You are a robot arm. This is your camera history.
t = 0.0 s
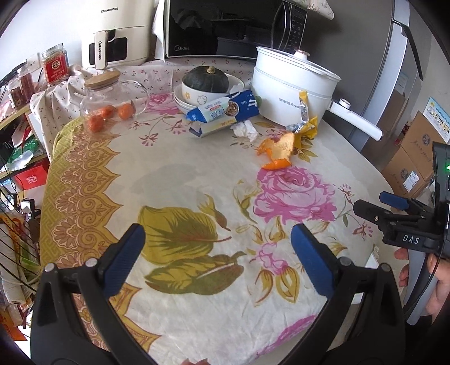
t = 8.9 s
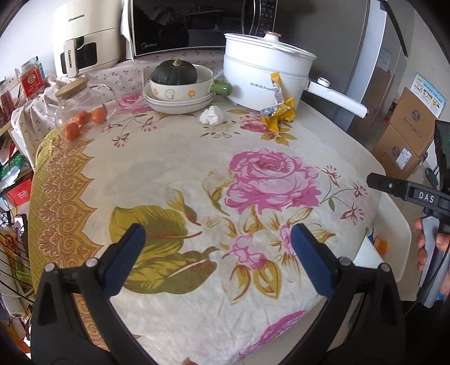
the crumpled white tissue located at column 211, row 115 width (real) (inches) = 1.7
